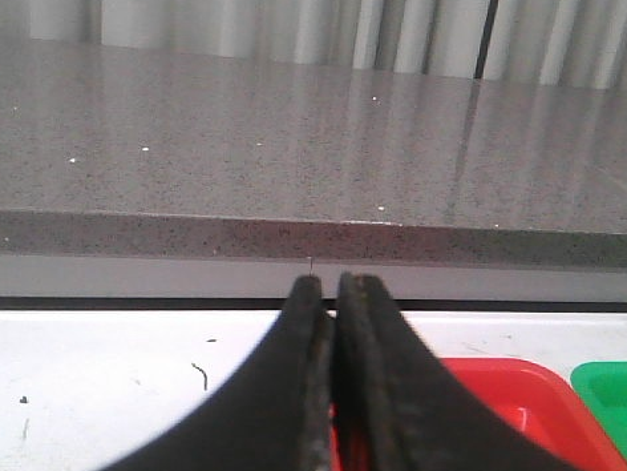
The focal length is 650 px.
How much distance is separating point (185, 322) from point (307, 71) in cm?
66.7

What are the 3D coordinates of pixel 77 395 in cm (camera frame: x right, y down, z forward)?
(-17.3, 11.7, 50.5)

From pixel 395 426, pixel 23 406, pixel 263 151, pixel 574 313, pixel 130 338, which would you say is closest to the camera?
pixel 395 426

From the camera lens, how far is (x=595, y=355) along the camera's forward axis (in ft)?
2.004

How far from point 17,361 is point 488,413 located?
20.66 inches

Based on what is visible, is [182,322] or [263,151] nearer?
[182,322]

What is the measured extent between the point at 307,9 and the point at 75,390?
817 millimetres

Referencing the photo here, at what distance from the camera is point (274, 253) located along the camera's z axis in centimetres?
59.9

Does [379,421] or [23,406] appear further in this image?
[23,406]

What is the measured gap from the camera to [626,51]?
1.263m

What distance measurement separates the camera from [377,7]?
1144 mm

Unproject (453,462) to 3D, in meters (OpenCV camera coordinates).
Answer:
(0.014, 0.022, 0.067)

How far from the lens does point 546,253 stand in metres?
0.632

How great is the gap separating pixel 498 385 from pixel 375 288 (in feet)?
1.462

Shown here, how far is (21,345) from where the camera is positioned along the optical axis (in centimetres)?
54.9

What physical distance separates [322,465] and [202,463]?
12 millimetres

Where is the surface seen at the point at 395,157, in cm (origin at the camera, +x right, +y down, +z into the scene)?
(9.7, -9.2, 76.2)

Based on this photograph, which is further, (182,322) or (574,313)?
(574,313)

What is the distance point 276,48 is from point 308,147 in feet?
1.577

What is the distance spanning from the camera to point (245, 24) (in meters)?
1.138

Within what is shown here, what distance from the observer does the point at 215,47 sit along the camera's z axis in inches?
45.41

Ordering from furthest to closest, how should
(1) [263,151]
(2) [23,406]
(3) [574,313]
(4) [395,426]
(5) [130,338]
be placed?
(1) [263,151] > (3) [574,313] > (5) [130,338] > (2) [23,406] > (4) [395,426]

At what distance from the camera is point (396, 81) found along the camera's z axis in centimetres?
114.4
